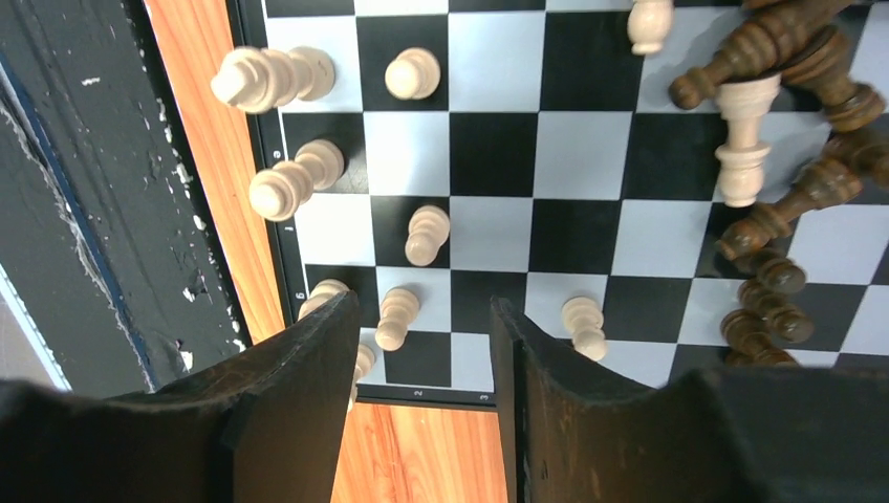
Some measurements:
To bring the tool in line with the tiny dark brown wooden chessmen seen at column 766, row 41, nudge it right.
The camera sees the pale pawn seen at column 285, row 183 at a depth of 13.2 cm.
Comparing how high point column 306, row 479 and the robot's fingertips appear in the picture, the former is lower.
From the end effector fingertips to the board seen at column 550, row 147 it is 7.2 cm.
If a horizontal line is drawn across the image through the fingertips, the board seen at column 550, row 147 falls above it.
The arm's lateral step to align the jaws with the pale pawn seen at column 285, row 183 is 4.0 cm to the left.
